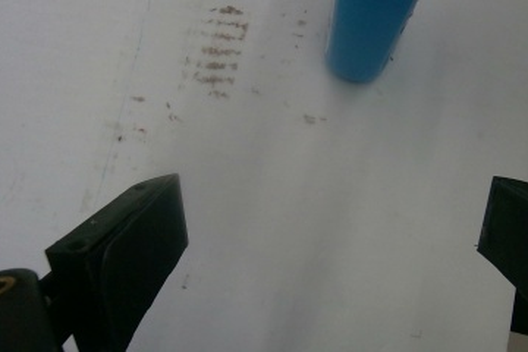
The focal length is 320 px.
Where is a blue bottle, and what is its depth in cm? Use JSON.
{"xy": [368, 21], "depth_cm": 16.6}
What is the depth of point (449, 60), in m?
0.24
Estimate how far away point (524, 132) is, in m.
0.23
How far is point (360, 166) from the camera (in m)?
0.23
